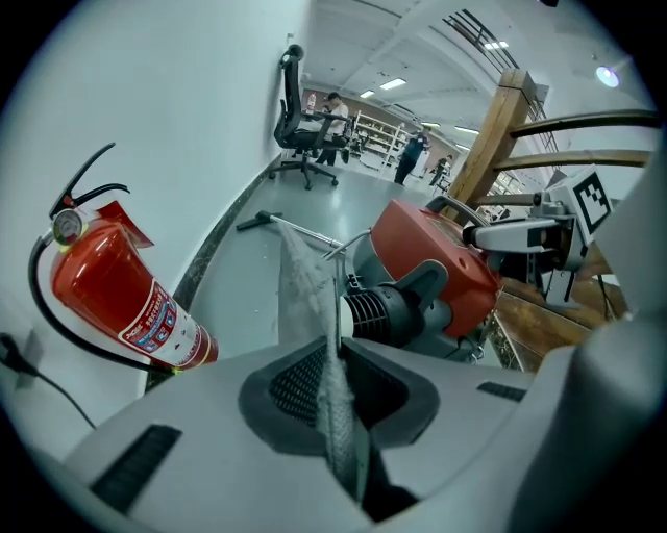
black ribbed port pixel: column 369, row 311
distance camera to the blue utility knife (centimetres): not in this picture
